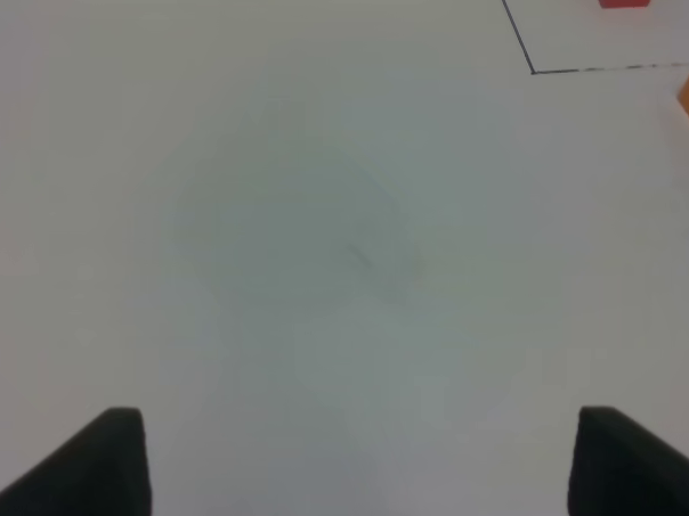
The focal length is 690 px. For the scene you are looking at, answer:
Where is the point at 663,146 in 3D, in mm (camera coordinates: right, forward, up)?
(181, 400, 64)

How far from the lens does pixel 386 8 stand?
0.46 meters

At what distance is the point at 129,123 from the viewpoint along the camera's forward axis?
396 millimetres

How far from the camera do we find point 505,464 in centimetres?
29.2

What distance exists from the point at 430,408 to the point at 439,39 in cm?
25.2

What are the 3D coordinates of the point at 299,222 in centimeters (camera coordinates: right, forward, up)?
(-2.3, 35.9, 1.8)

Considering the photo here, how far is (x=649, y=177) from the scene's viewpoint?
0.39m

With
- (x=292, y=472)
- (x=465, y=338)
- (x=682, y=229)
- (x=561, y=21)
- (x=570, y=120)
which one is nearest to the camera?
(x=292, y=472)

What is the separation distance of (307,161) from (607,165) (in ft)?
0.55

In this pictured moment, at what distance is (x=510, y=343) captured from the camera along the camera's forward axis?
1.061 feet

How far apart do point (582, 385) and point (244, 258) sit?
0.555 ft

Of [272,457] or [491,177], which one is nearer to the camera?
[272,457]

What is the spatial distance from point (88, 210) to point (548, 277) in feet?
0.77

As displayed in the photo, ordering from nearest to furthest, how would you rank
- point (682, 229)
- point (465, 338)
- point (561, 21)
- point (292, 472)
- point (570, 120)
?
1. point (292, 472)
2. point (465, 338)
3. point (682, 229)
4. point (570, 120)
5. point (561, 21)

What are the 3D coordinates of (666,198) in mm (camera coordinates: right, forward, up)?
(173, 378, 32)

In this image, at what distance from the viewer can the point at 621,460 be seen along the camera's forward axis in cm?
10.2

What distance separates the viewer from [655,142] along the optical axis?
0.40 metres

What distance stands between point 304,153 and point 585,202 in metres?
0.15

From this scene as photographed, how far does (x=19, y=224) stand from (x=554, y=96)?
309mm

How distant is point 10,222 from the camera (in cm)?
35.5

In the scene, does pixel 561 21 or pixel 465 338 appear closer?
pixel 465 338

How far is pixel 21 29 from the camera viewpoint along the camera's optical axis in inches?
17.36

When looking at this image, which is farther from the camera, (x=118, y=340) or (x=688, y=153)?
(x=688, y=153)
